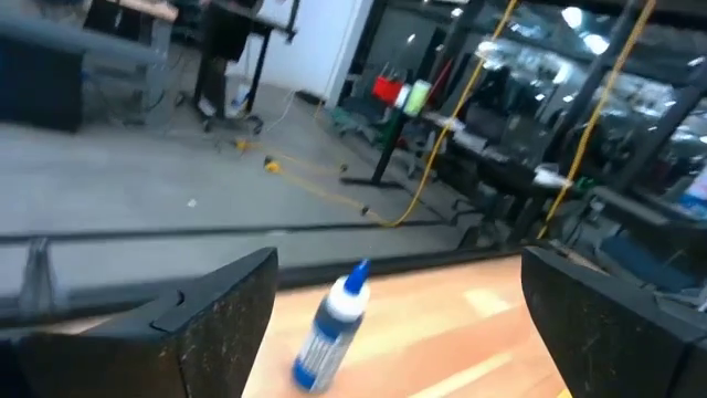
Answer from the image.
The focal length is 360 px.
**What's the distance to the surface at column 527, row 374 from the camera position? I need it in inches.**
15.8 in or so.

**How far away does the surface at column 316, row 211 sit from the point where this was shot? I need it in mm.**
About 2357 mm from the camera.

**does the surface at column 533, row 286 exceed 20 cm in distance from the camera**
No.

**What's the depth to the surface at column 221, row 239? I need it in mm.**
Around 1736 mm.

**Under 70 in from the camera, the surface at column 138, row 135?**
No.

